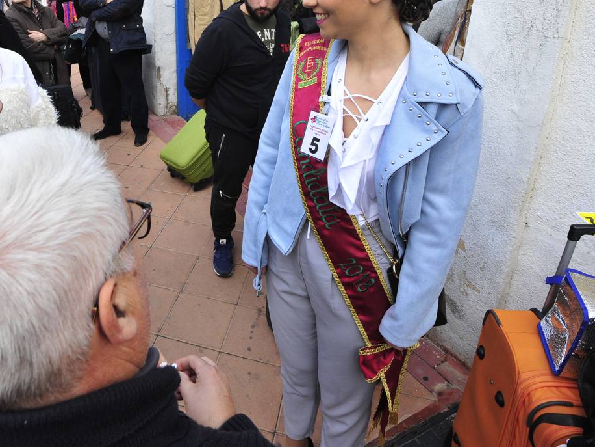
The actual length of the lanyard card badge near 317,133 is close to 13 cm.
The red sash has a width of 8 cm.
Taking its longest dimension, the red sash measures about 81 cm.
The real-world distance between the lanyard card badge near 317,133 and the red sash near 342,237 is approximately 22 cm.
